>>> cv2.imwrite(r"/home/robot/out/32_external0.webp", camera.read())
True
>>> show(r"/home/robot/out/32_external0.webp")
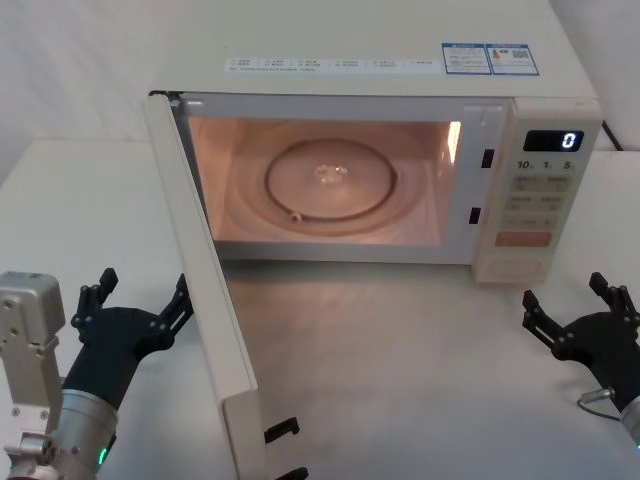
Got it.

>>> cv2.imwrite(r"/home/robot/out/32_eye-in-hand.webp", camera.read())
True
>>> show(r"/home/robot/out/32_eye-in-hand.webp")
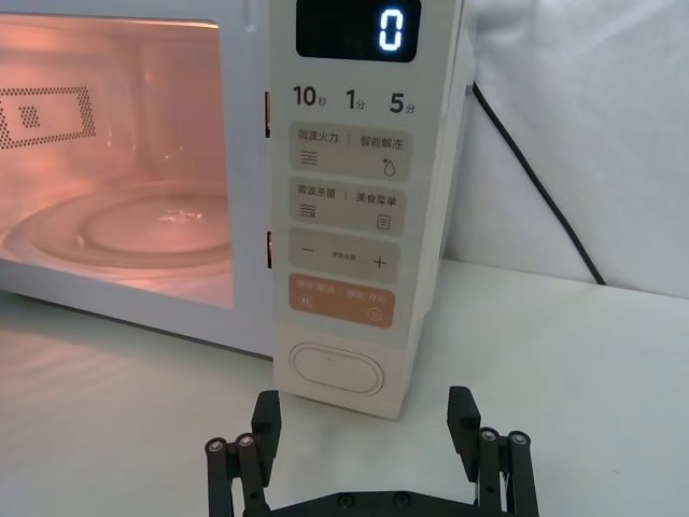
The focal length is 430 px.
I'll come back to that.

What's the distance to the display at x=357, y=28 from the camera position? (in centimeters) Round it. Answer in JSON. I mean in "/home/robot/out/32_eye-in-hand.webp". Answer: {"estimate_cm": 18}
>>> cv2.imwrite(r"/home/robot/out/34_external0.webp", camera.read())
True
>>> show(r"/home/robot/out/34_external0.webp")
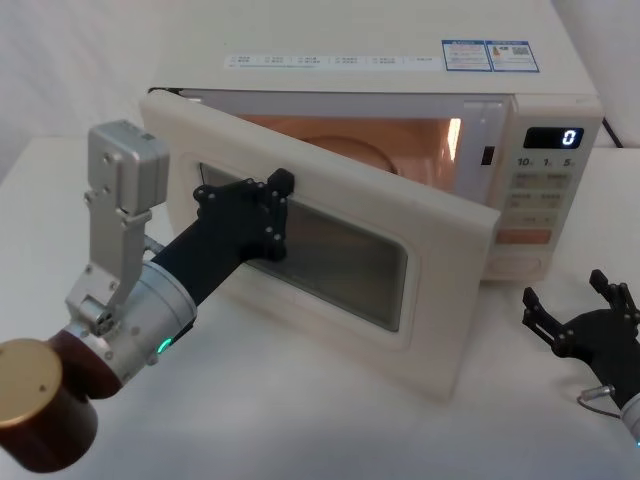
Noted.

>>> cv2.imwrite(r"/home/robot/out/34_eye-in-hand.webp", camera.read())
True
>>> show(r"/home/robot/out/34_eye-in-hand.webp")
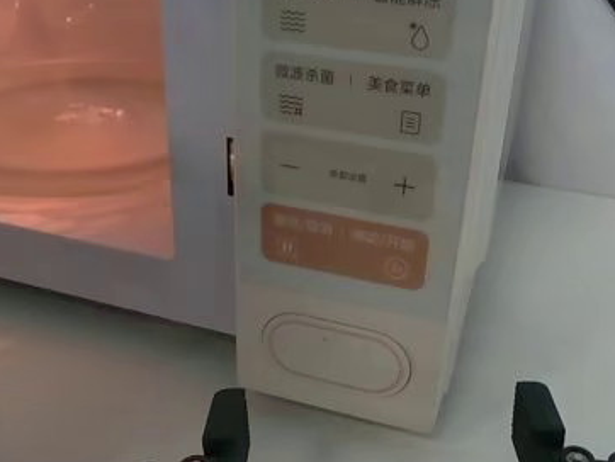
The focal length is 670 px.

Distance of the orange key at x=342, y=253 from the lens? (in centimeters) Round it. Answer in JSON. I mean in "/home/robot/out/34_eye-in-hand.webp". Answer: {"estimate_cm": 23}
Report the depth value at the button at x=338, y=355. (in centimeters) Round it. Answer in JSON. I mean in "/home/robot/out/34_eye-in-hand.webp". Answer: {"estimate_cm": 25}
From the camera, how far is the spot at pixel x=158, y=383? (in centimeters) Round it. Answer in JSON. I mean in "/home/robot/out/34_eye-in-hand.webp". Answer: {"estimate_cm": 30}
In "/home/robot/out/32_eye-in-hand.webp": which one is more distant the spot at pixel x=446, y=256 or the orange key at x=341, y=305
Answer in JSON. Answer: {"estimate": "spot at pixel x=446, y=256"}
